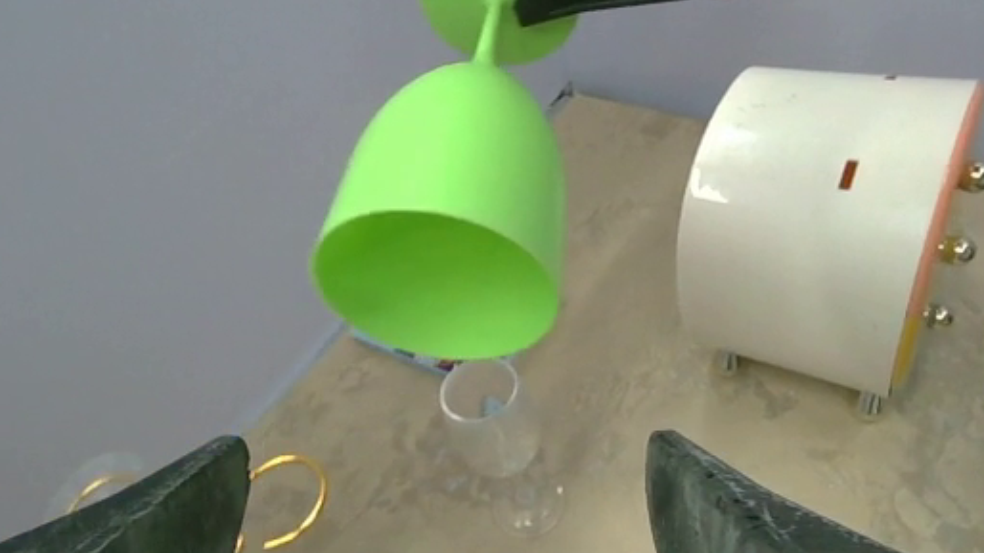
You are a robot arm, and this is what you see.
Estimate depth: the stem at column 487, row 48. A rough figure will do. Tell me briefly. 0.30m from the camera.
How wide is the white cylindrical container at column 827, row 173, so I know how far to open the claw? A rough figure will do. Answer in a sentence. I'd say 0.17m.
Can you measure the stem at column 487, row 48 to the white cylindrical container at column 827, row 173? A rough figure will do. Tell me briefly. About 0.31m, straight-line.
